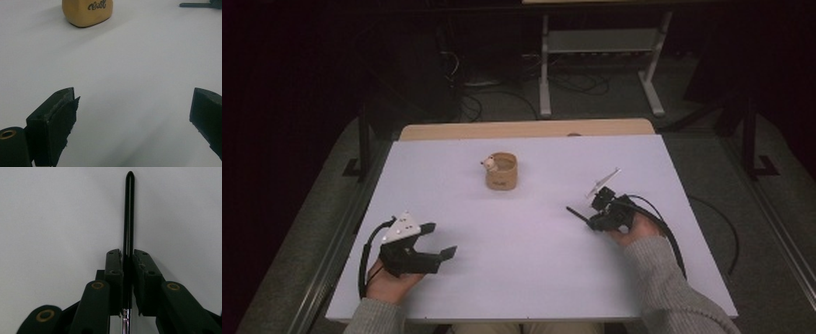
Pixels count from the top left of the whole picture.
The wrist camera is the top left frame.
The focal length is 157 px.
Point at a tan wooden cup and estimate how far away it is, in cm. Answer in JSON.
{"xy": [87, 12], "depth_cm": 23.7}
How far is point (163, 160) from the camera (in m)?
0.14
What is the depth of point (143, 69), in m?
0.21
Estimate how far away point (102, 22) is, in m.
0.27
